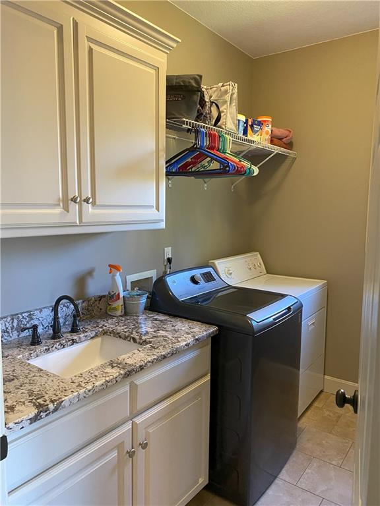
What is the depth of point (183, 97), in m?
1.86
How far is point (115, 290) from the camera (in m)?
1.89
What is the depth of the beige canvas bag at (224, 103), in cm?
214.6
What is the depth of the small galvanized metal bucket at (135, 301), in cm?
193.0
